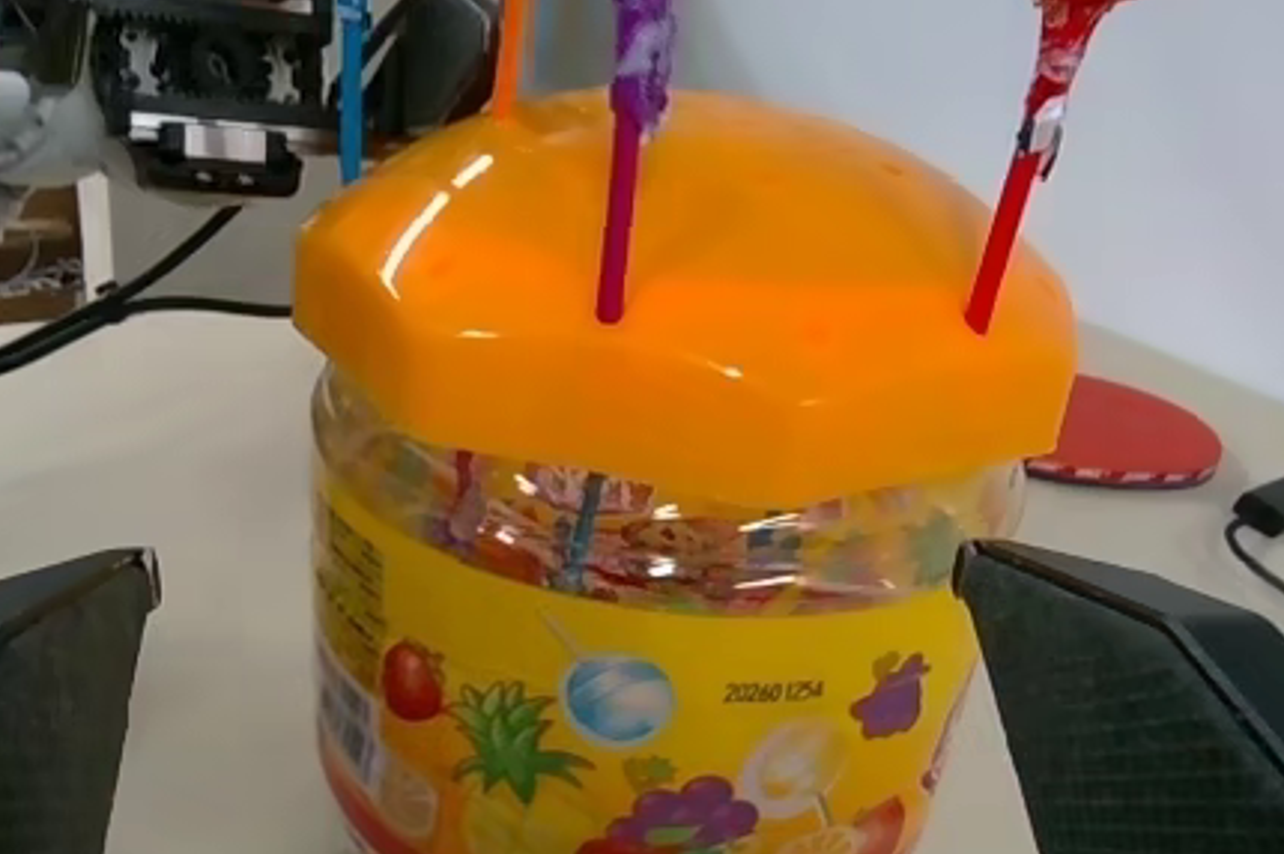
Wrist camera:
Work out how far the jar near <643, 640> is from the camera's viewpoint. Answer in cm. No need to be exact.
Around 18 centimetres.
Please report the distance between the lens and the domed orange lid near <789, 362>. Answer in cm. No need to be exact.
Around 15 centimetres.
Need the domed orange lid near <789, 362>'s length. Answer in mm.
Around 121 millimetres.
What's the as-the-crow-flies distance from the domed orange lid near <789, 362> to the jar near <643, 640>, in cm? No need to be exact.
Around 5 centimetres.
